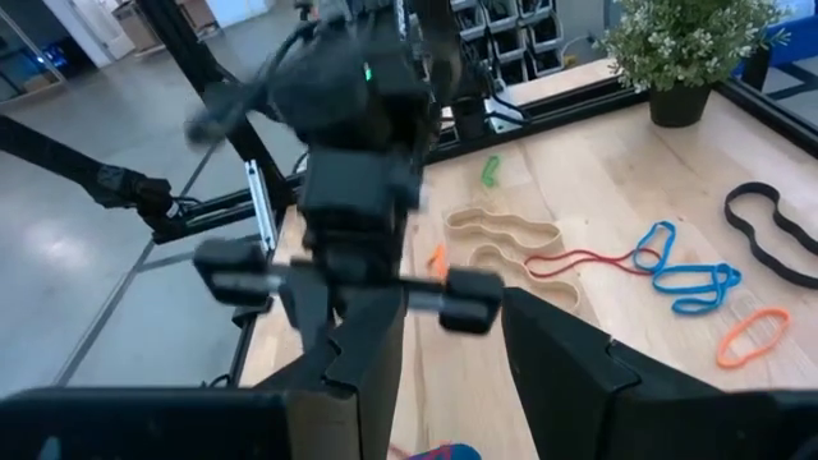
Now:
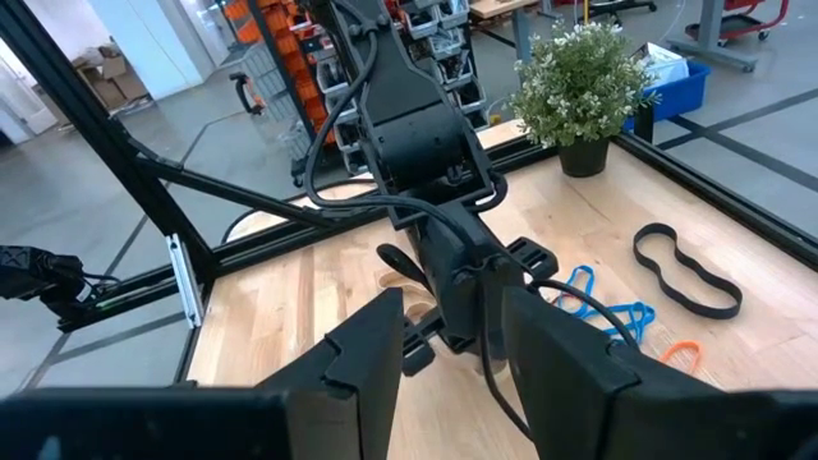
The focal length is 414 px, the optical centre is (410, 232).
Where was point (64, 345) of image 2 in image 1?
[148, 256]
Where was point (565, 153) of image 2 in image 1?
[656, 100]
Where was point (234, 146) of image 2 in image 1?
hidden
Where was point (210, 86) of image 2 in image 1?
[274, 15]
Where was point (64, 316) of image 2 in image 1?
[157, 229]
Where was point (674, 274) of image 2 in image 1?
[769, 237]
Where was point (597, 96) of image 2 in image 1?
[710, 34]
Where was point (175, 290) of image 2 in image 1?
[252, 214]
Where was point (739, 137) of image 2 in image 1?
out of view
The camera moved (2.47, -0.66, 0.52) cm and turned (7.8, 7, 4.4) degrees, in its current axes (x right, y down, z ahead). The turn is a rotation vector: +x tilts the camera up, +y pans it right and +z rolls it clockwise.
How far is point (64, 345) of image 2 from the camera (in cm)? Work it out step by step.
Same point in image 1: (148, 256)
Lens distortion: small
Corrected for the turn = (148, 256) rotated by (-7.8, -7, -4.4) degrees = (69, 343)
Shift in x = 69 - 64 = 5 px, too small to triangulate
Depth ≈ 212.8 cm
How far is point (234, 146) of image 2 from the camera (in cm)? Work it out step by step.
Same point in image 1: hidden, so can't triangulate
Depth ≈ 369.0 cm
